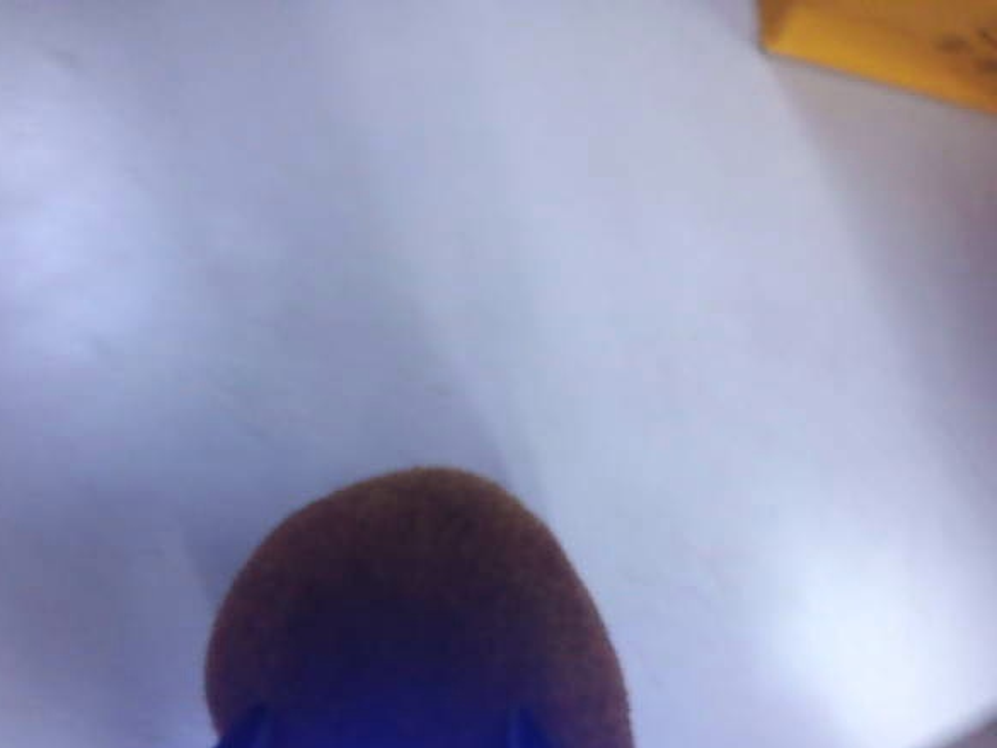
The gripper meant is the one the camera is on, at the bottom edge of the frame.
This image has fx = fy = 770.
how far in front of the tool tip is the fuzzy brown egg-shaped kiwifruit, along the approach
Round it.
1in
